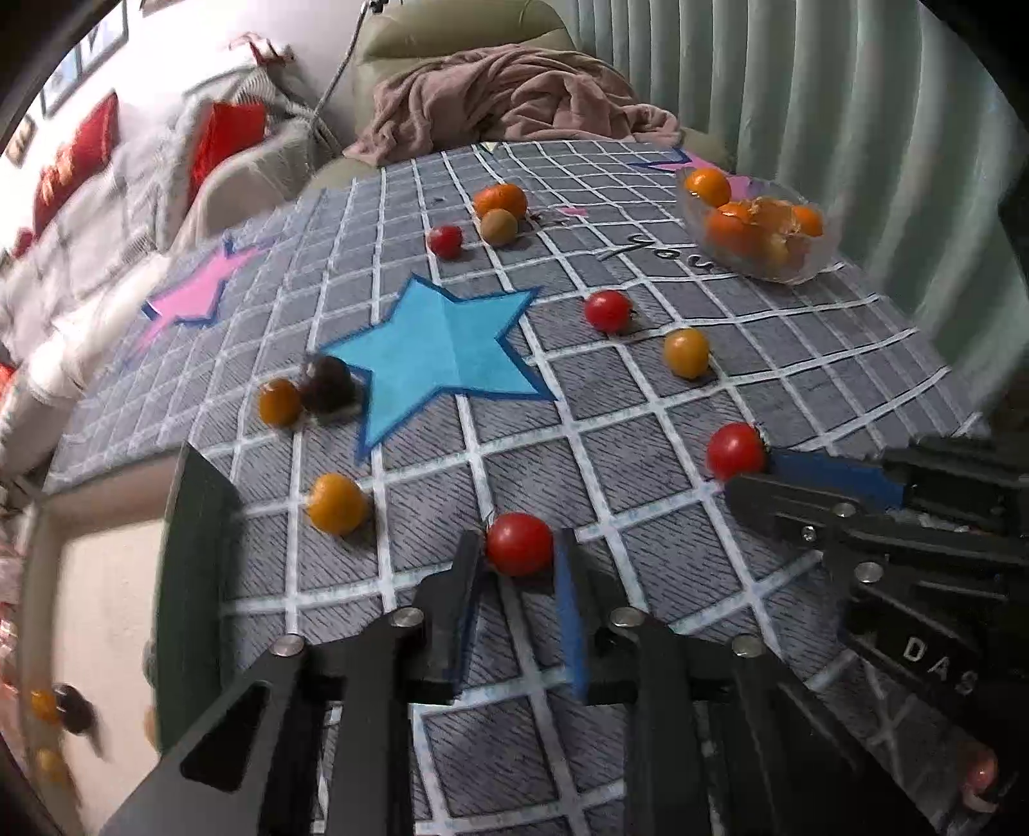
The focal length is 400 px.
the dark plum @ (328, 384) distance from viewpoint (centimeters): 16
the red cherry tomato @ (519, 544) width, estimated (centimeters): 2
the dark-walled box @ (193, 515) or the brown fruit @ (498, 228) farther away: brown fruit
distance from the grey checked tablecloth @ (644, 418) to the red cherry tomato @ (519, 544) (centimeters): 8
